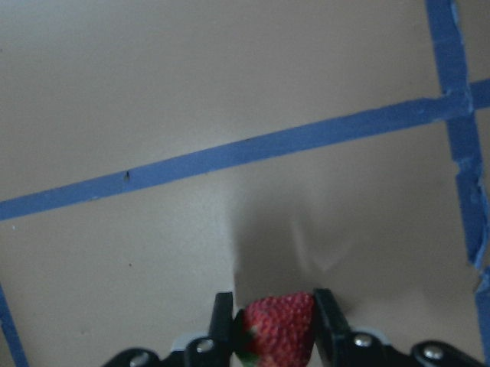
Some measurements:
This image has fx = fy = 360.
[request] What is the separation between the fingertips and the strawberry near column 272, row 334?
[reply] 28 millimetres
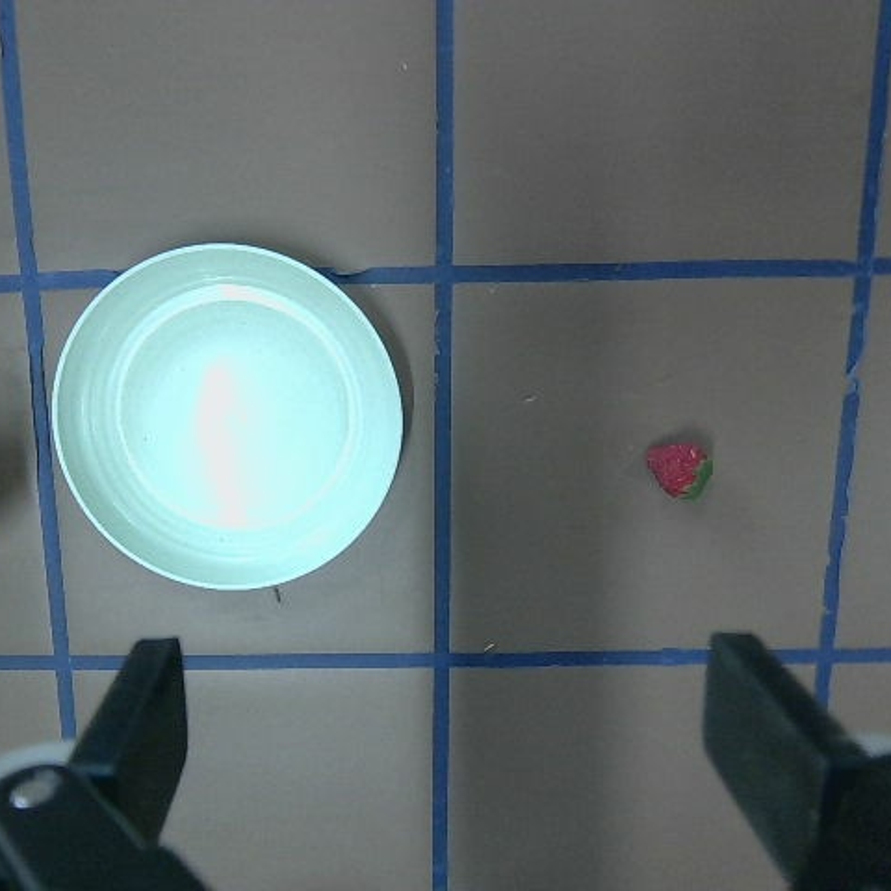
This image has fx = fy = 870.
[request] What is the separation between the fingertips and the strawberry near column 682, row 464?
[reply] 368 millimetres
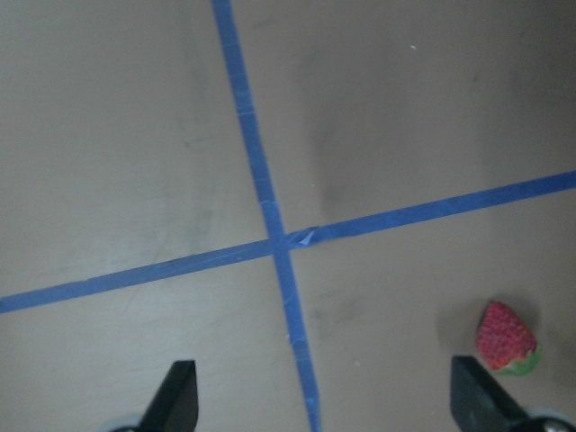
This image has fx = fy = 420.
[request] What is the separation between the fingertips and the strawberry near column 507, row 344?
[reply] 123 millimetres
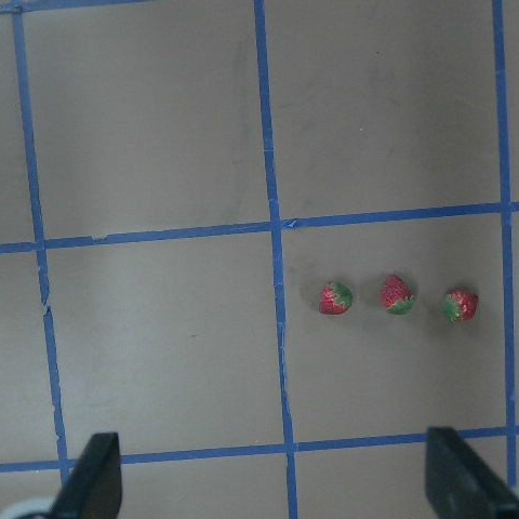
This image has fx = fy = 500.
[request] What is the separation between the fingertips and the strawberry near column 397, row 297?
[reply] 365 millimetres
